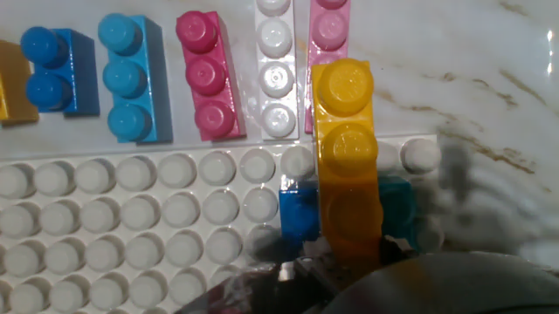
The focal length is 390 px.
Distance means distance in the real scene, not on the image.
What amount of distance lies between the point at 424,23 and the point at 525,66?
3.62 inches

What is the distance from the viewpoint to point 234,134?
303mm

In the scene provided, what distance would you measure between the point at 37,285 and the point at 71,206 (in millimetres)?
69

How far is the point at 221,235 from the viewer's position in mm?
311

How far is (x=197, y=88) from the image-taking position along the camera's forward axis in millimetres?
284

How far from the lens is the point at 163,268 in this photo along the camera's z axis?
32.3 cm

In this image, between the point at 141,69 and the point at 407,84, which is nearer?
the point at 141,69

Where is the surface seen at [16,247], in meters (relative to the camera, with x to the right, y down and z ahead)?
(-0.210, 0.068, 0.308)

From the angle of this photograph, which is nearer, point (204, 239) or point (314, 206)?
point (314, 206)

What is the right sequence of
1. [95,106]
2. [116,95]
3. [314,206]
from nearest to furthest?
[314,206], [116,95], [95,106]

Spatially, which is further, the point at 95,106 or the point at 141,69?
the point at 95,106

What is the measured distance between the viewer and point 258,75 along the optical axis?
306 millimetres

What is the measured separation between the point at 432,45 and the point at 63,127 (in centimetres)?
32.1

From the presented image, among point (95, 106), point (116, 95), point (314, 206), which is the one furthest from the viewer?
point (95, 106)

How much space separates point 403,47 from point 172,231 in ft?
0.799

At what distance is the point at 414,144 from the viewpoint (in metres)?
0.301

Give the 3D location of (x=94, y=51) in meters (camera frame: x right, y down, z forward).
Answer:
(-0.160, -0.091, 0.334)

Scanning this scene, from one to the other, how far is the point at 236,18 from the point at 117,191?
172mm

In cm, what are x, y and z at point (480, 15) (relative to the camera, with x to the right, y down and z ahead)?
(16.1, -11.9, 32.8)

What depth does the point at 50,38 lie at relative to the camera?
0.282 m

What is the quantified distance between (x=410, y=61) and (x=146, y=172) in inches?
9.15

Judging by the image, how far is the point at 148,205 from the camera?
0.308 metres

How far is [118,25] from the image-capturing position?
277mm
